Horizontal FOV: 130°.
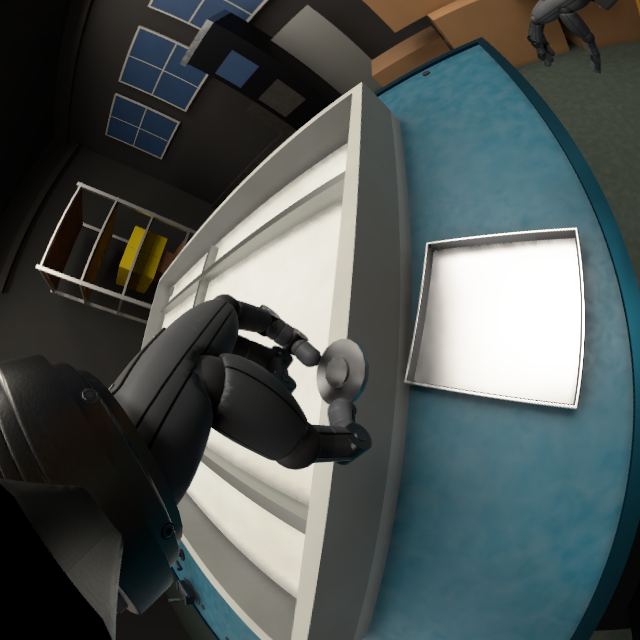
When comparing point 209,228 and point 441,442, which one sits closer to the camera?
point 441,442

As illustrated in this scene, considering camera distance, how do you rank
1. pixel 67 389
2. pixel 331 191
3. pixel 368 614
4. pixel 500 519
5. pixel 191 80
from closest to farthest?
pixel 67 389 < pixel 500 519 < pixel 368 614 < pixel 331 191 < pixel 191 80

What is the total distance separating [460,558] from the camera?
287 millimetres

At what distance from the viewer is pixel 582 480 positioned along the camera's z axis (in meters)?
0.211

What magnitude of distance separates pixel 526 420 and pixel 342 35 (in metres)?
3.487

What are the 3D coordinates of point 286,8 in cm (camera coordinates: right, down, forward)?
(-38.2, -355.0, 177.7)

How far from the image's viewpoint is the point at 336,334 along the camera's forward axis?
15.19 inches

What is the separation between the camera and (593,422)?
228 millimetres

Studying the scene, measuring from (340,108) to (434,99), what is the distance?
283 mm

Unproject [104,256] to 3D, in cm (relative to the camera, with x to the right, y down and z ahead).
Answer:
(-390.9, -115.2, 399.6)

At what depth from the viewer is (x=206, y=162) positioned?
14.507 ft

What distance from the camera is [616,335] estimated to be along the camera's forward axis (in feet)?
0.754

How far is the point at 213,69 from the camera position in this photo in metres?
2.016

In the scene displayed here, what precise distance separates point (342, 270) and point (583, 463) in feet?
1.482

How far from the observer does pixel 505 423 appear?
1.072 feet

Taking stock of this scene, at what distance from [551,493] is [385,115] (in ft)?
2.933

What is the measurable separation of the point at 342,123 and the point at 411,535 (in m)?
1.015

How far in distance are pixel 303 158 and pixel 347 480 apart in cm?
93.7

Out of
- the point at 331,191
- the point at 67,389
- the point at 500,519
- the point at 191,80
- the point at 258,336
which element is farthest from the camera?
the point at 191,80

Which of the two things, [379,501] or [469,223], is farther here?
[469,223]

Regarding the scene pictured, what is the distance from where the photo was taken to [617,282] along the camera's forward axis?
0.238 metres

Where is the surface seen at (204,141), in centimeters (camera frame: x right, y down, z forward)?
(-199.5, -308.3, 392.1)
